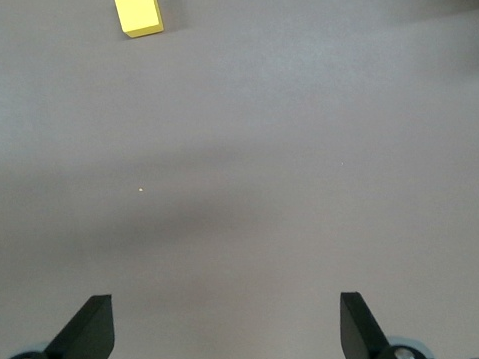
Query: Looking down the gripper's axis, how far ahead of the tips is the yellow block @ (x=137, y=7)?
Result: About 367 mm, forward only.
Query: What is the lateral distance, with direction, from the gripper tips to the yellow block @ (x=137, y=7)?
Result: 136 mm to the left, approximately.
